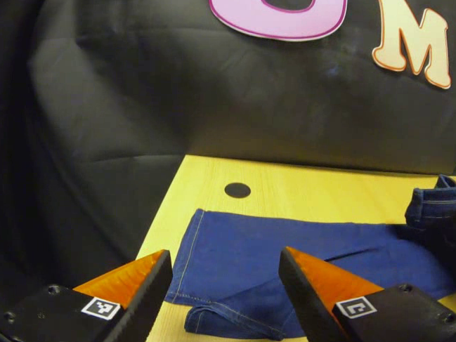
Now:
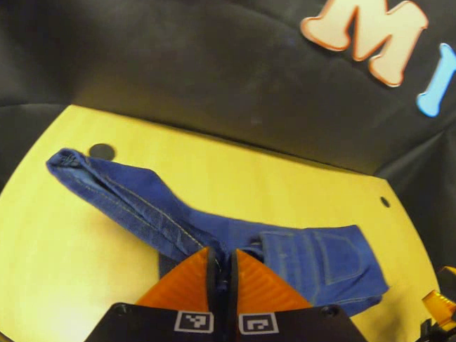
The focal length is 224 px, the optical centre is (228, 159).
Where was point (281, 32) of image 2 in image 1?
[360, 64]
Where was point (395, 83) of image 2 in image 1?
[447, 84]
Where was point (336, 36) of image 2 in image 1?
[397, 59]
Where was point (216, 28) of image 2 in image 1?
[313, 71]
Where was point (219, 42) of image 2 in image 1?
[318, 82]
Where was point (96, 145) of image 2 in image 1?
[227, 185]
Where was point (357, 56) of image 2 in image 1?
[415, 71]
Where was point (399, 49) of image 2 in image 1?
[439, 55]
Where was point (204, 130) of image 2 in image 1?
[316, 162]
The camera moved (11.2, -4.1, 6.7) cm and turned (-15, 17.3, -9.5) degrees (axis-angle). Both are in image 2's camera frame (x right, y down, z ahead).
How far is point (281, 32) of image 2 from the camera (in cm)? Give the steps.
Same point in image 1: (360, 64)
Lens distortion: too large to triangulate
Estimated depth: about 31.4 cm
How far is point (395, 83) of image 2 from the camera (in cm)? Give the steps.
Same point in image 1: (447, 84)
Lens distortion: too large to triangulate
Estimated depth: about 39.2 cm
